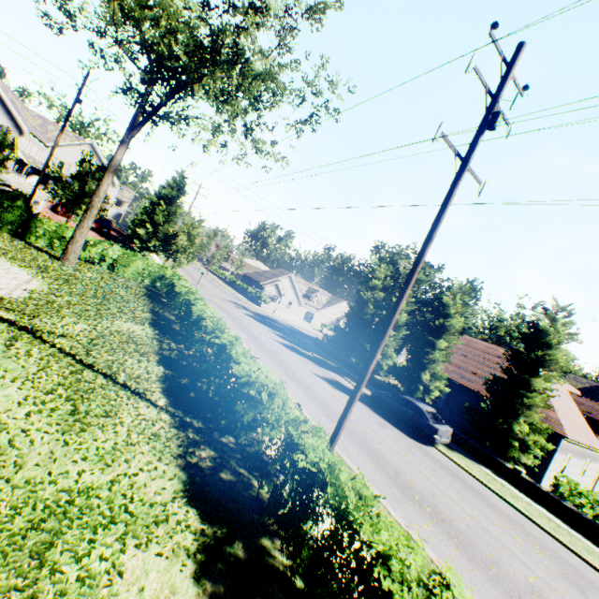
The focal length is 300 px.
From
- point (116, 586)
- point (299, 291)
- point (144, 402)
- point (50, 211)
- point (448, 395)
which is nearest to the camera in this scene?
point (116, 586)

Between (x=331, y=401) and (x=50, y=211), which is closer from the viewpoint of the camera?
(x=331, y=401)

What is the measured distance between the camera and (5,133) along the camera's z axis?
26297mm

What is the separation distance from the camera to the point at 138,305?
645 inches

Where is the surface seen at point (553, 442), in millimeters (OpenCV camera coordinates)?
(15378, 8638, 18125)

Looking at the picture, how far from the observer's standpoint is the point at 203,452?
700 centimetres

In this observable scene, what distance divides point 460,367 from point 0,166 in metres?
43.5

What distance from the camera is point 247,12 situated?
51.2 ft

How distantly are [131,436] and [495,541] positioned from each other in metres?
11.0

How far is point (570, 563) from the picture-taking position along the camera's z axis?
10117 mm

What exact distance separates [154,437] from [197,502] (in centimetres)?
184

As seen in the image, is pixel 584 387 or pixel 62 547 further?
pixel 584 387

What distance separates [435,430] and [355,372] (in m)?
11.4

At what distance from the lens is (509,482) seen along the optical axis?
15812 mm

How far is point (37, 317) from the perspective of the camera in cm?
968

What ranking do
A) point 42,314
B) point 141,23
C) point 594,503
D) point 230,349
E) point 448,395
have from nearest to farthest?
point 230,349 → point 42,314 → point 594,503 → point 141,23 → point 448,395

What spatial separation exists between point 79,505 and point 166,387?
15.2 ft

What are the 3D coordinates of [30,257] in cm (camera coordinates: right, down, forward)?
(-1412, -219, 1572)

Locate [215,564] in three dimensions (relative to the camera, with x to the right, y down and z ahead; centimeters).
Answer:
(-128, 406, 458)

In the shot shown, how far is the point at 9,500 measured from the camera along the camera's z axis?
4.09m

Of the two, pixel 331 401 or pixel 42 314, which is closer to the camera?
pixel 42 314

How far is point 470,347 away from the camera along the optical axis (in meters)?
27.4

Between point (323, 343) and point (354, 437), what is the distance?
19.6 meters
